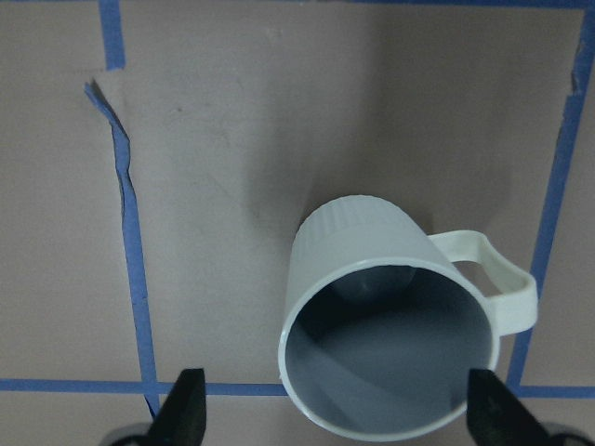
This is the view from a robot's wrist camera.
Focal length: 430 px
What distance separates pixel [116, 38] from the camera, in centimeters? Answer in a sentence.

Measured from the camera, pixel [116, 38] is 21.4 centimeters away.

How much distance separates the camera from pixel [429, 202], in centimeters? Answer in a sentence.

Looking through the camera, pixel [429, 202] is about 24.5 centimeters away.

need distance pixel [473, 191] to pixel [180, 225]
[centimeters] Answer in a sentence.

From pixel [473, 191] to pixel [180, 225] it is 16.7 centimeters.

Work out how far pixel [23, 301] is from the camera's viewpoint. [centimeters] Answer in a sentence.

Looking through the camera, pixel [23, 301] is about 26.3 centimeters away.

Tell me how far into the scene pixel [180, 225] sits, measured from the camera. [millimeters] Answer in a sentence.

From the viewpoint of this photo, pixel [180, 225] is 248 millimeters away.

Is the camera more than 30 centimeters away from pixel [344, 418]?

No

